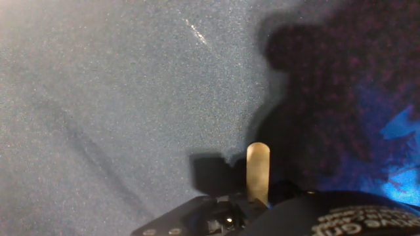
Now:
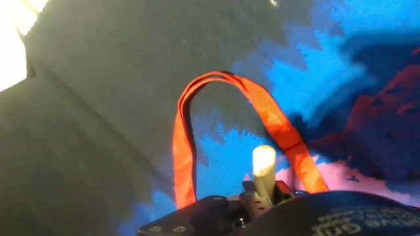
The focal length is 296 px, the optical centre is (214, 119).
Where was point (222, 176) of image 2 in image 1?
out of view
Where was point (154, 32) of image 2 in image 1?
[34, 211]
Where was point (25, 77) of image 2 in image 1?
out of view
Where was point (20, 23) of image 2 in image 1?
out of view
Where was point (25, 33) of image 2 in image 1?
out of view
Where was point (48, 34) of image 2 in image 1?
out of view
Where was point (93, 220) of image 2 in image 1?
out of view
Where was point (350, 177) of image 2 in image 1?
out of view
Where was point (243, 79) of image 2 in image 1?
out of view
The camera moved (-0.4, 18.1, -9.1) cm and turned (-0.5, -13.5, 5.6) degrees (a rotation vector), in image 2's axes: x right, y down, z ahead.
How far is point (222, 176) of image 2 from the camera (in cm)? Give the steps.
Same point in image 1: out of view, so can't triangulate
Depth ≈ 38.2 cm
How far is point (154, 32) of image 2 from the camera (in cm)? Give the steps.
Same point in image 1: (34, 211)
Lens distortion: small
With the camera's turn undone = (34, 211) rotated by (0.5, 13.5, -5.6) degrees = (127, 211)
Parallax in y = 211 − 32 = 179 px
Pixels from centre = 211 − 119 = 92 px
Depth = (focal length × move down − pixels from centre × move ahead) ÷ parallax = (296 × 18.1 − 92 × (-9.1)) ÷ 179 = (5357.6 − (-837.2)) ÷ 179 = 6194.8 ÷ 179 = 34.6 cm
